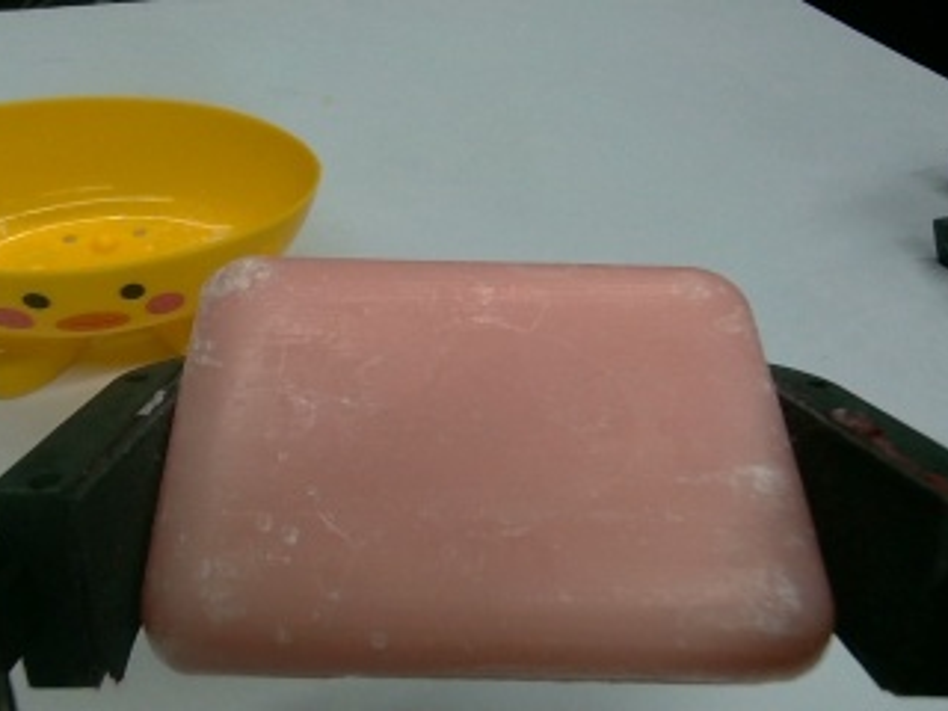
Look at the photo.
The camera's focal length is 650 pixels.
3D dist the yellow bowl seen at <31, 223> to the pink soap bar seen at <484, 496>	18.2 centimeters
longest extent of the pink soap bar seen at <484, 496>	7.3 centimeters
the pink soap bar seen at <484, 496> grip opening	5.0 centimeters
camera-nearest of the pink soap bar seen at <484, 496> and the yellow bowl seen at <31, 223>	the pink soap bar
